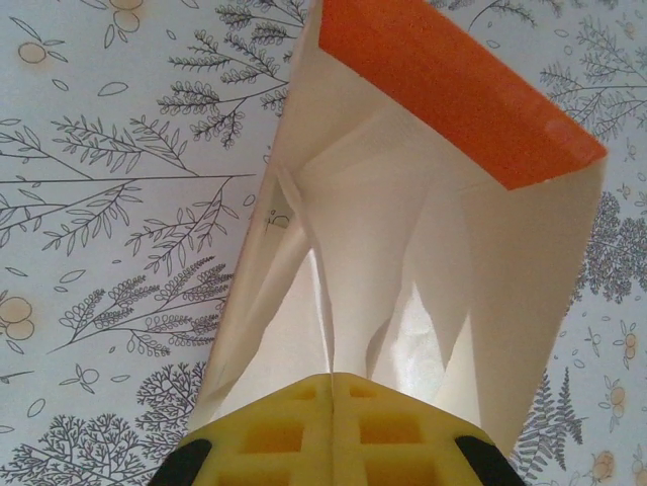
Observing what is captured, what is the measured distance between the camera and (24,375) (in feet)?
0.48

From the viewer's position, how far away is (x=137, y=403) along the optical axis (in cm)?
15.9

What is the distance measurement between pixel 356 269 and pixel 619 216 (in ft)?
0.65

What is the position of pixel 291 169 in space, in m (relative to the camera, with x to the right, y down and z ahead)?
(-0.016, -0.033, 0.180)

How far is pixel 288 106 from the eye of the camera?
17.6cm

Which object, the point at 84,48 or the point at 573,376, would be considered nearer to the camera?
the point at 84,48

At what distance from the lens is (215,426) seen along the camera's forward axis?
67mm

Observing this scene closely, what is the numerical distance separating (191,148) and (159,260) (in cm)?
5.0

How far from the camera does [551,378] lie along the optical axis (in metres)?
0.24

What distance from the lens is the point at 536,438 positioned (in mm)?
230

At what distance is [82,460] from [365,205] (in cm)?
15.7

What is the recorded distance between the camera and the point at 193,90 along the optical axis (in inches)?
6.68

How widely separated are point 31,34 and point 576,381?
1.078 ft

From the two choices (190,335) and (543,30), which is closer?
(190,335)

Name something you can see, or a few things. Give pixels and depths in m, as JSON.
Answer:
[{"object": "white coffee filter", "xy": [324, 294], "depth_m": 0.179}]

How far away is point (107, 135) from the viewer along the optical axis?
158 mm

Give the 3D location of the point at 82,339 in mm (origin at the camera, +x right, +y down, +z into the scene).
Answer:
(-96, 38, 153)

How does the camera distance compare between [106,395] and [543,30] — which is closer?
[106,395]
